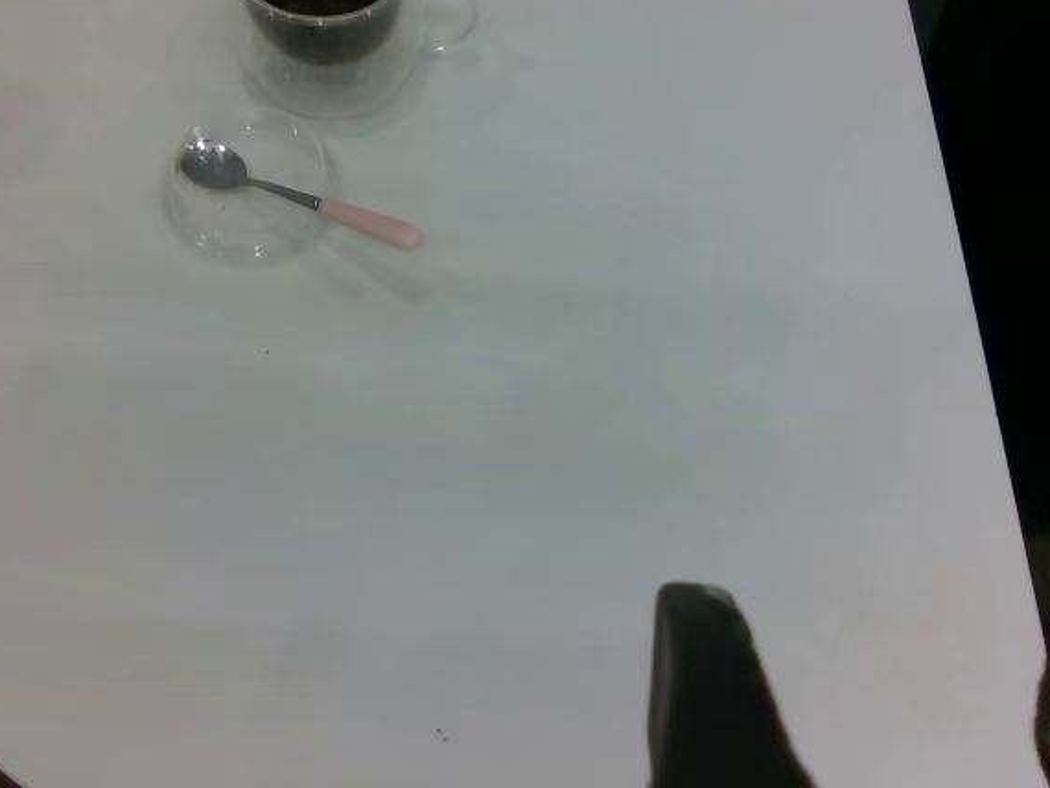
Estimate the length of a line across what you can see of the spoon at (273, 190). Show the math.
Real size ≈ 12.2 cm
Opposite edges: (183, 153), (407, 247)
Size in pixels = √((407 - 183)² + (247 - 153)²) = 243 px
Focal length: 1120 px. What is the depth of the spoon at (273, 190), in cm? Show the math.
Distance from the camera = focal length × real size / size in pixels = 1120 × 12.2 / 243 = 56.2 cm
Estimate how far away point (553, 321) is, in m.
0.524
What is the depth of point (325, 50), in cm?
54.7
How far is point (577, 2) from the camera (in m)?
0.621
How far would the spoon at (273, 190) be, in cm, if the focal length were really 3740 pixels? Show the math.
Distance from the camera = focal length × real size / size in pixels = 3740 × 12.2 / 243 = 187.8 cm
